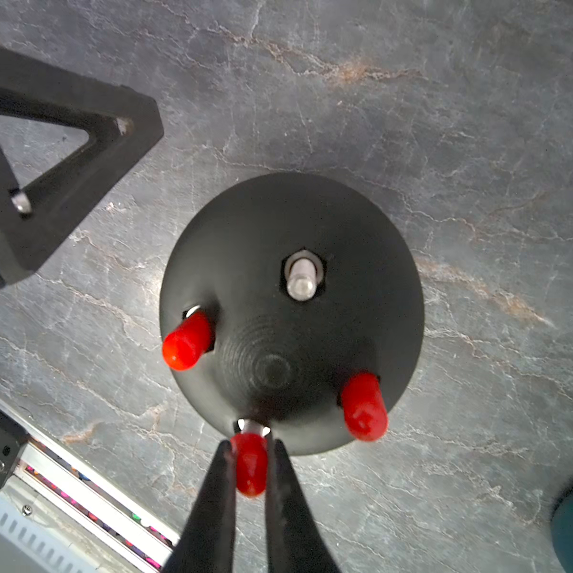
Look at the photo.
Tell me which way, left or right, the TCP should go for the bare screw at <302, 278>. Right
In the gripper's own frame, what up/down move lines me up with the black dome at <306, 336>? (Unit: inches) 1.1 inches up
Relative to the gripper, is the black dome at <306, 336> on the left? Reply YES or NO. NO
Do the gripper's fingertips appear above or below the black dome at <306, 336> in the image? Below
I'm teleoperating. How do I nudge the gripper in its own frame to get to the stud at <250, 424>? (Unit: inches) 0.0 inches to the right; 0.1 inches up; 0.4 inches forward
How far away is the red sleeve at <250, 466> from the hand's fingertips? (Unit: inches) 0.3 inches
